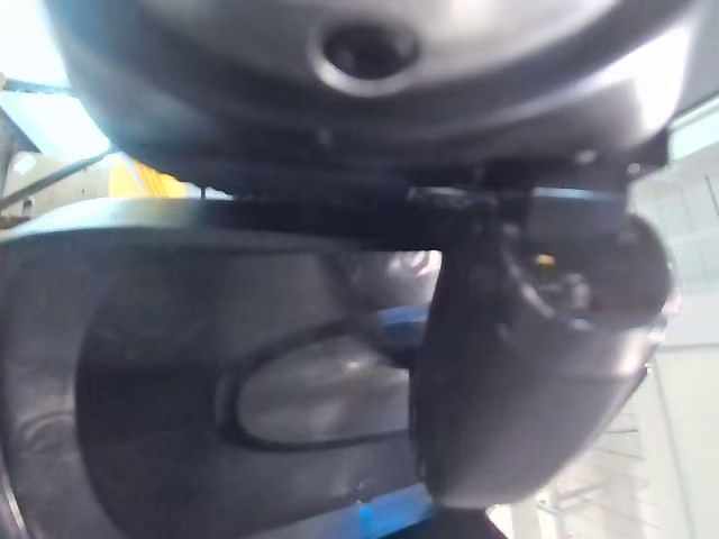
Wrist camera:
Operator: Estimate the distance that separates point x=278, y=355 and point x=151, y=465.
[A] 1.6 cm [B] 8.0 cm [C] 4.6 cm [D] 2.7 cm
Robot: [C]
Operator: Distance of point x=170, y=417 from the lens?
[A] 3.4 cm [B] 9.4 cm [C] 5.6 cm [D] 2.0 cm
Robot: [B]
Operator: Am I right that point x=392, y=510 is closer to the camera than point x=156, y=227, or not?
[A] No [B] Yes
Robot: [A]
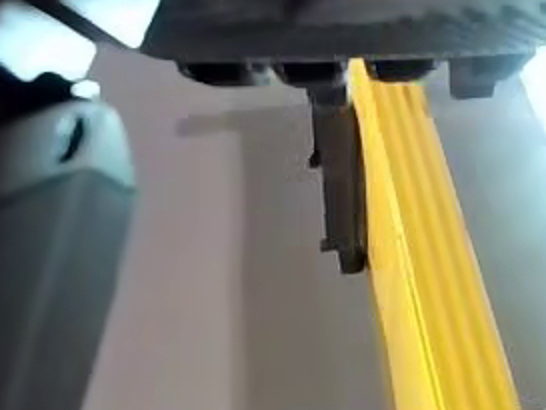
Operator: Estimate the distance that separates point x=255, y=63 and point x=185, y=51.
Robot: 1.3 cm
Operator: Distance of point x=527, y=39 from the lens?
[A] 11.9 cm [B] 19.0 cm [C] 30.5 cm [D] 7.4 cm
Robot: [D]
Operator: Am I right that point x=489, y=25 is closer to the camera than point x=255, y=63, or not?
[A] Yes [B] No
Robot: [A]
